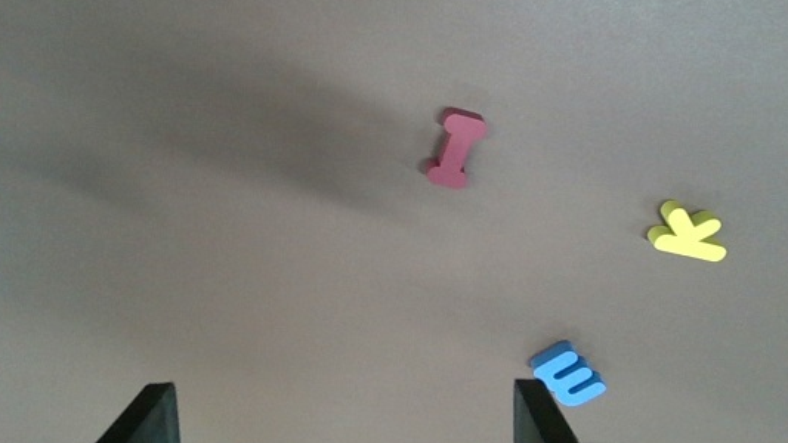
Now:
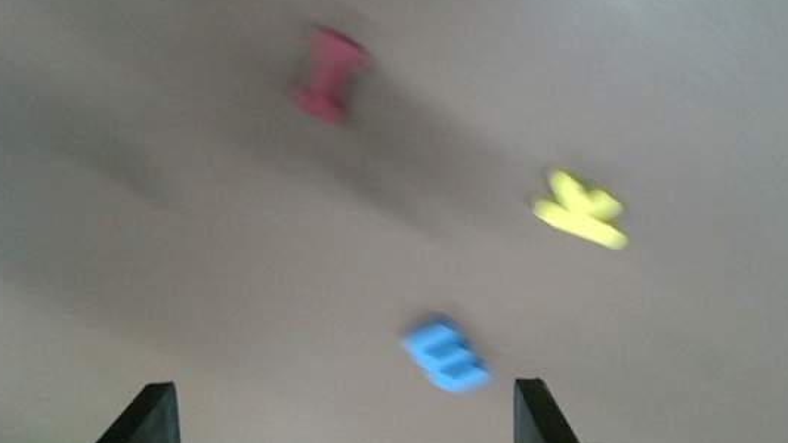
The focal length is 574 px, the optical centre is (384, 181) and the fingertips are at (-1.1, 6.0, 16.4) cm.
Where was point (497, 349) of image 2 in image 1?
[613, 361]
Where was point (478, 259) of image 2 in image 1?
[590, 288]
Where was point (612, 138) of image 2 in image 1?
[714, 165]
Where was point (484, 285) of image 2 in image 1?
[597, 309]
